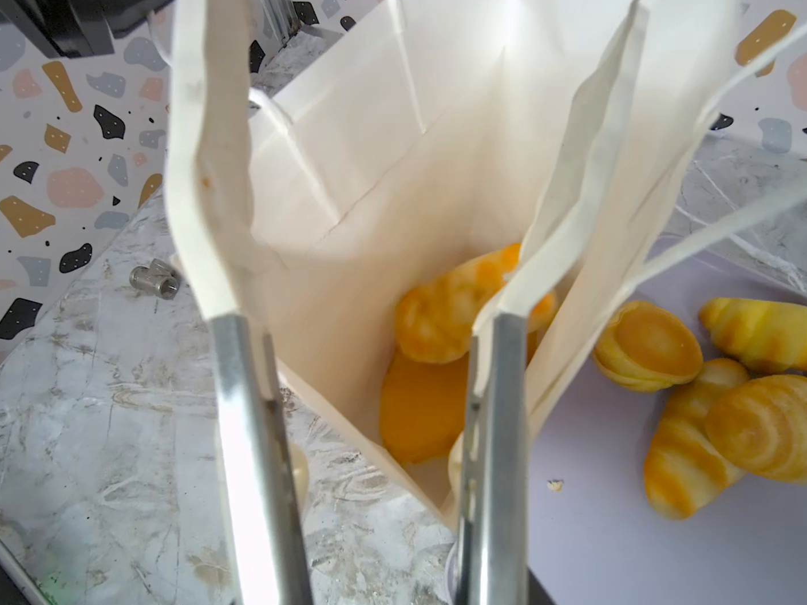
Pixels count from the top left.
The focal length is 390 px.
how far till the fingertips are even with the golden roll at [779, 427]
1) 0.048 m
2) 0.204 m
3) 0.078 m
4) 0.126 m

4) 0.126 m

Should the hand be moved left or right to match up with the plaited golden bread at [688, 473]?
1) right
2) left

1) right

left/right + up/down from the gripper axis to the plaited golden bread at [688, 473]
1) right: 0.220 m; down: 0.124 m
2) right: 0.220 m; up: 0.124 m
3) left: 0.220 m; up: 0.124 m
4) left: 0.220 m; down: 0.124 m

1) right: 0.220 m; down: 0.124 m

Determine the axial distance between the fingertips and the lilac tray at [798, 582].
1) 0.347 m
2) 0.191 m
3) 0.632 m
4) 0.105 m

4) 0.105 m

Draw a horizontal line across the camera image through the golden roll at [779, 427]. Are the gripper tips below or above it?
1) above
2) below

2) below

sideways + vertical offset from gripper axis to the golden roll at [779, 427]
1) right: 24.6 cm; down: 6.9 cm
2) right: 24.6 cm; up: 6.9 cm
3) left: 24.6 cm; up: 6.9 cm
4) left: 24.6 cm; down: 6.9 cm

1) right: 24.6 cm; down: 6.9 cm

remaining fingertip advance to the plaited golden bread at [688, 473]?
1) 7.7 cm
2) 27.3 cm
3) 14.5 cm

3) 14.5 cm

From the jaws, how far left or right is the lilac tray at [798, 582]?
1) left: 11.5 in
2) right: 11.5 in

2) right: 11.5 in

